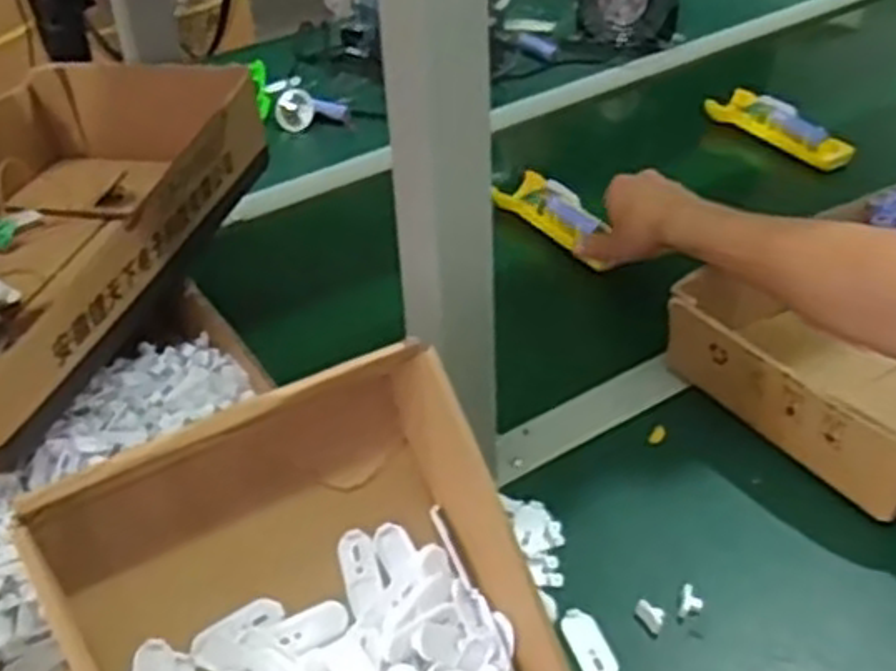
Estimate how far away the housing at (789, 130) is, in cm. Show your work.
Endpoints: (707, 98), (846, 164)
True size ≈ 16.3 cm
Size in the image = √((846 − 707)² + (164 − 98)²) = 154 px
Focal length ≈ 1030 px
Depth = focal length × true size / size in the image = 1030 × 16.3 / 154 = 109.0 cm
